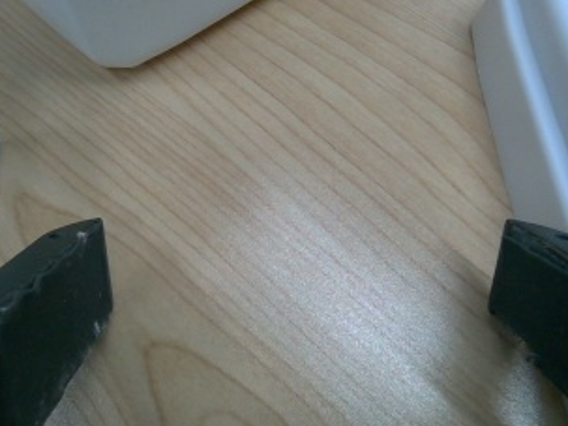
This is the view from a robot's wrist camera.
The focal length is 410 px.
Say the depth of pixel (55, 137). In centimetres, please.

It's 11.8 centimetres away.

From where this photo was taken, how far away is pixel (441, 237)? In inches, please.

About 4.3 inches from the camera.

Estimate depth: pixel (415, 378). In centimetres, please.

Close to 9.2 centimetres.

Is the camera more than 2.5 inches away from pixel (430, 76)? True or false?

true

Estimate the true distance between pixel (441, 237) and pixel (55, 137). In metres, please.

It comes to 0.113 metres.

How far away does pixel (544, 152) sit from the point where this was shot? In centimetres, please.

10.2 centimetres, roughly.

